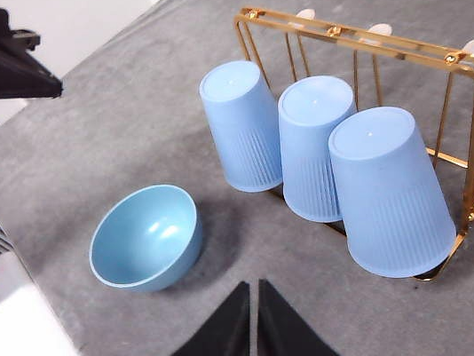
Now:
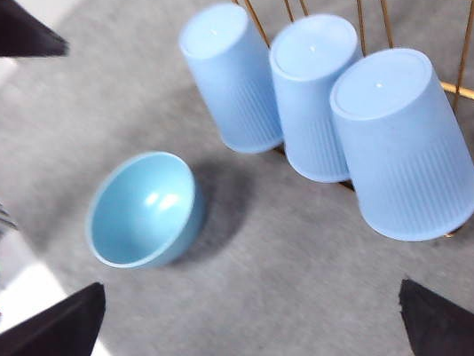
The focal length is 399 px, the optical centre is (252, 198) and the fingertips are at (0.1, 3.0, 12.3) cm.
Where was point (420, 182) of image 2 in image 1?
[402, 220]
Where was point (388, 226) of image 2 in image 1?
[373, 261]
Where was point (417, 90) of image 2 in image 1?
[402, 139]
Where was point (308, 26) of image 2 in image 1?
[312, 83]
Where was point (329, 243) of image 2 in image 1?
[318, 281]
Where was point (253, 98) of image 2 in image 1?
[259, 143]
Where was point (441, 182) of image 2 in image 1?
[421, 223]
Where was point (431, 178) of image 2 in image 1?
[412, 218]
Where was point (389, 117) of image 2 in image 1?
[378, 159]
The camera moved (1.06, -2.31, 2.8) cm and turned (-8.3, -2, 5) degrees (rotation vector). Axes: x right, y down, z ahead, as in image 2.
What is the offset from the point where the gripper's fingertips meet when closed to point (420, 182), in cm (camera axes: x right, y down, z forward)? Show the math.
Match in image 1: (402, 220)
Lens distortion: small
Without the rotation = (402, 220) rotated by (8.3, 2, -5) degrees = (418, 148)
Shift in y = 148 − 182 = -34 px
Pixels from centre = 148 − 198 = -50 px
Depth = (focal length × move down − pixels from centre × move ahead) ÷ shift = (399 × (-2.31) − (-50) × 2.8) ÷ (-34) = (-921.69 − (-140)) ÷ (-34) = -781.69 ÷ (-34) = 23.0 cm
Right of the camera = (x − centre x) × depth ÷ focal length = (420 − 252) × 23.0 ÷ 399 = 9.7 cm
Down from the camera = (y − centre y) × depth ÷ focal length = (182 − 198) × 23.0 ÷ 399 = -0.9 cm
From the fingertips = (right, down, depth) − fingertips = (9.7, -0.9, 23.0) − (0.1, 3.0, 12.3) = (9.6, -3.9, 10.7) cm
Between the fingers? no
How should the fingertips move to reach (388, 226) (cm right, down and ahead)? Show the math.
Match in image 1: (373, 261)
Lens distortion: small
Without the rotation = (373, 261) rotated by (8.3, 2, -5) degrees = (390, 192)
Shift in y = 192 − 226 = -34 px
Pixels from centre = 192 − 198 = -6 px
Depth = (focal length × move down − pixels from centre × move ahead) ÷ shift = (399 × (-2.31) − (-6) × 2.8) ÷ (-34) = (-921.69 − (-16.8)) ÷ (-34) = -904.89 ÷ (-34) = 26.6 cm
Right of the camera = (x − centre x) × depth ÷ focal length = (388 − 252) × 26.6 ÷ 399 = 9.1 cm
Down from the camera = (y − centre y) × depth ÷ focal length = (226 − 198) × 26.6 ÷ 399 = 1.9 cm
From the fingertips = (right, down, depth) − fingertips = (9.1, 1.9, 26.6) − (0.1, 3.0, 12.3) = (9.0, -1.1, 14.3) cm
Between the fingers? no
